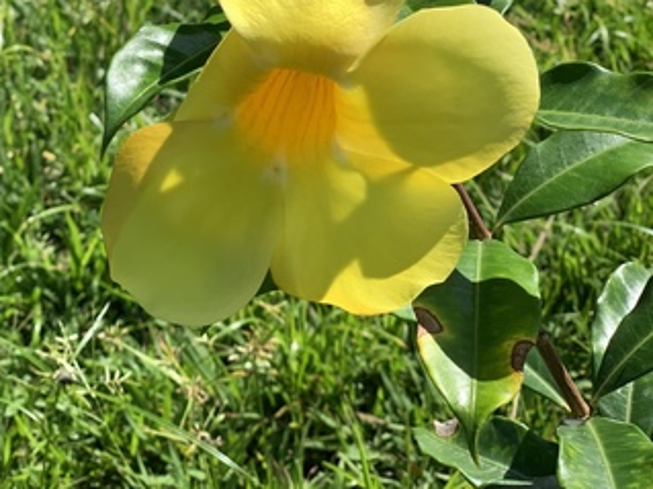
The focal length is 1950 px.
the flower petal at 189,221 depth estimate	0.46 meters
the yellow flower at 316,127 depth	0.46 meters
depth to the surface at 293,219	0.46 meters
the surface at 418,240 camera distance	0.45 meters
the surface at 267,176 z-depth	0.46 meters
